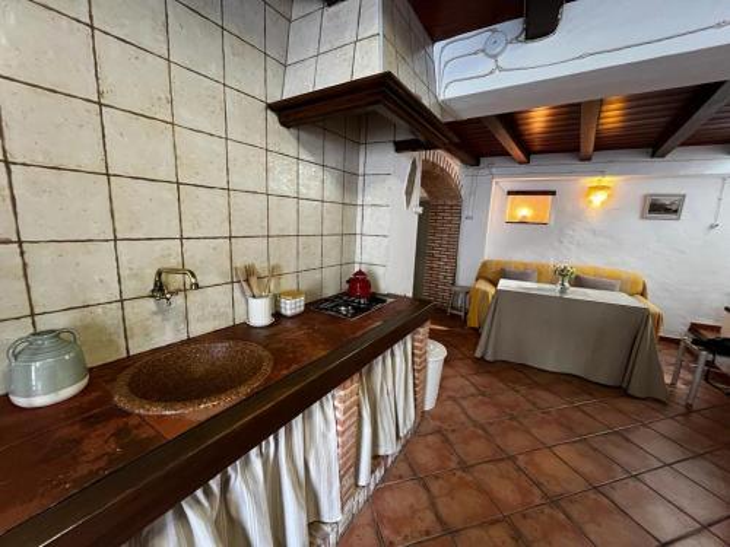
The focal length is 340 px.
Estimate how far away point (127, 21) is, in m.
1.00
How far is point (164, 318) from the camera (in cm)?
113.1
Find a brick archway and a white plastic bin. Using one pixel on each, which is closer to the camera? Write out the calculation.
Brick archway: pixel (440, 223), depth: about 391.9 cm
White plastic bin: pixel (434, 372), depth: about 186.4 cm
Comparison: 186.4 < 391.9
Answer: white plastic bin
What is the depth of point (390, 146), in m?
1.75
